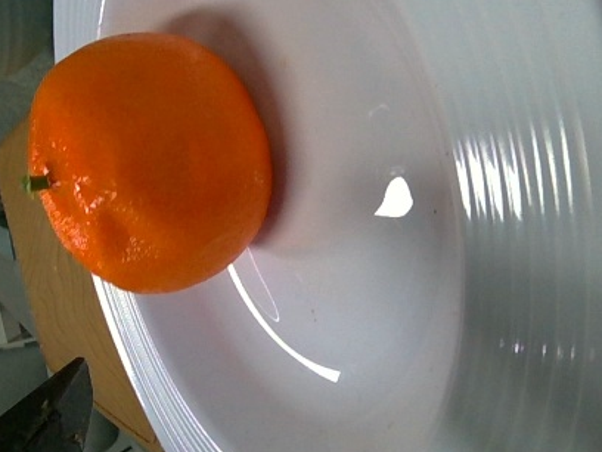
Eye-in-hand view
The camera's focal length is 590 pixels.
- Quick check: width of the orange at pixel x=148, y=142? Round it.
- 6 cm.
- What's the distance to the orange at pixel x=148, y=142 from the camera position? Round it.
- 14 cm.
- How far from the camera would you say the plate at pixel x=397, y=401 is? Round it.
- 13 cm.
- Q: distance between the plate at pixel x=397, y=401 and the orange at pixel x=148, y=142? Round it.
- 8 cm.
